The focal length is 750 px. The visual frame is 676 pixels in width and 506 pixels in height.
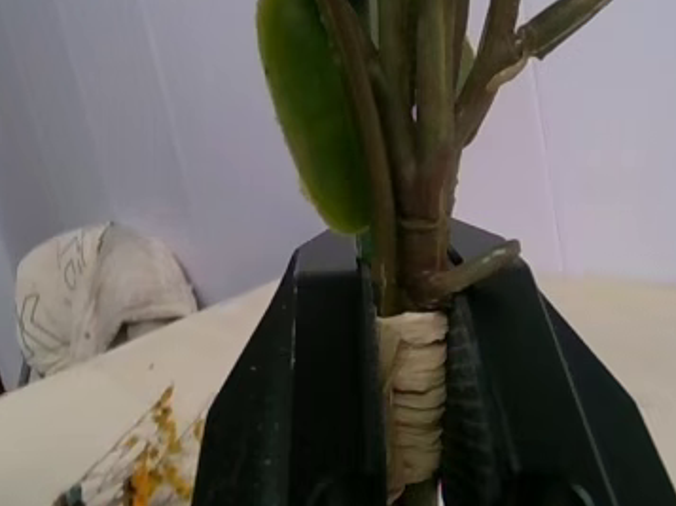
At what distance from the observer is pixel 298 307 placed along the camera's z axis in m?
0.072

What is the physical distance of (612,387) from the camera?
0.066 meters

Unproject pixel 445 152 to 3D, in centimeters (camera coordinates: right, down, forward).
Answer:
(1.0, -1.0, 7.3)

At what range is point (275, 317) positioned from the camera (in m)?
0.072

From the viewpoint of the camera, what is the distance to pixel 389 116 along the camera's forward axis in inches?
2.78

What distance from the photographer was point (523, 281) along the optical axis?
75 millimetres

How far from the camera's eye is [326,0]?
66 mm

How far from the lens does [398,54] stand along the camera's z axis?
0.223 ft

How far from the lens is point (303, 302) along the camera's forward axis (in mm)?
73

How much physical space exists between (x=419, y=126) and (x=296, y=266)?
2.0 cm

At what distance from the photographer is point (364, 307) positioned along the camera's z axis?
0.232 ft

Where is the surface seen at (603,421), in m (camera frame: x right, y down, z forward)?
(0.022, 0.014, 0.064)

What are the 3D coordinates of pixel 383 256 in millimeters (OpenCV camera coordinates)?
(5, 0, 76)

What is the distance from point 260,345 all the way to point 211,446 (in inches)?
0.41
